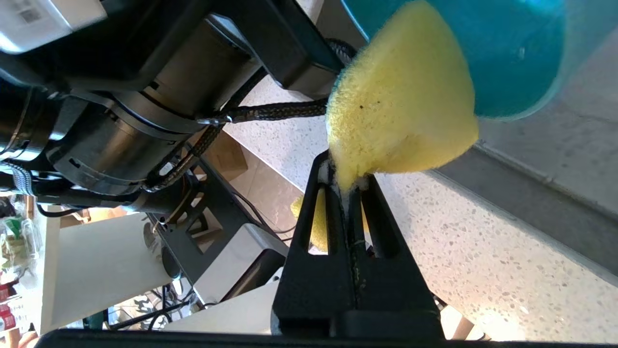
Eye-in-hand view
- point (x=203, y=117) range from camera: 185 mm.
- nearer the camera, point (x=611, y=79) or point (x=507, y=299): Point (x=507, y=299).
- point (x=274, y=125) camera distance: 409 mm.
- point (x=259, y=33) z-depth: 122 mm.
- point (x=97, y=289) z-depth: 1627 mm.
